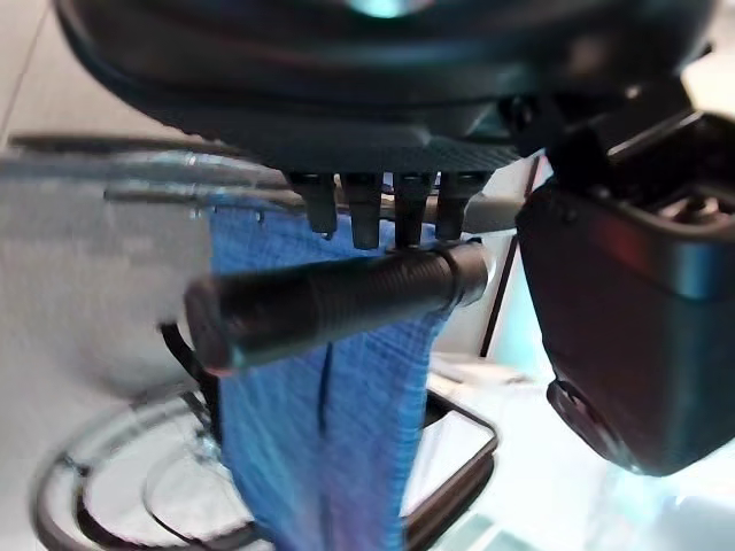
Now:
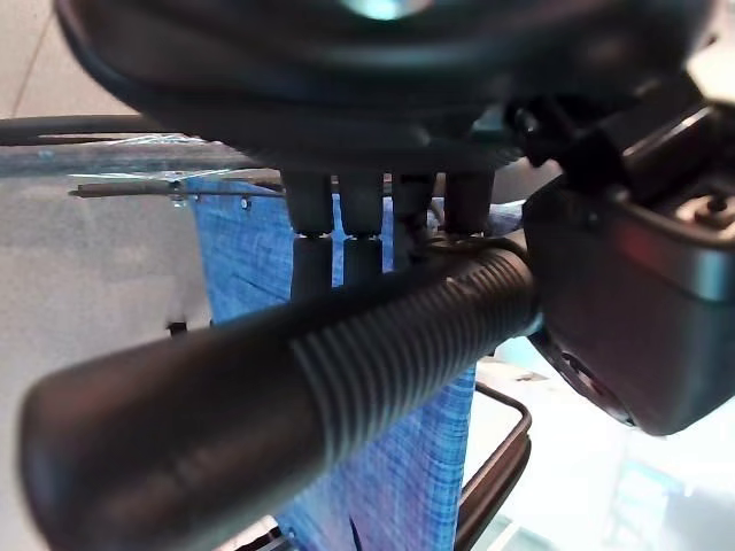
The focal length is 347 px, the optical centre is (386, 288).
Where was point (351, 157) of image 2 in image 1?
on the gripper
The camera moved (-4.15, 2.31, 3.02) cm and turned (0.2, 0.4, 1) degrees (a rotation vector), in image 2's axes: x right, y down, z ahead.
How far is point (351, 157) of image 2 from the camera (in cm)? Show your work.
Same point in image 1: it moves with the camera, so can't triangulate
Depth ~ 6.2 cm
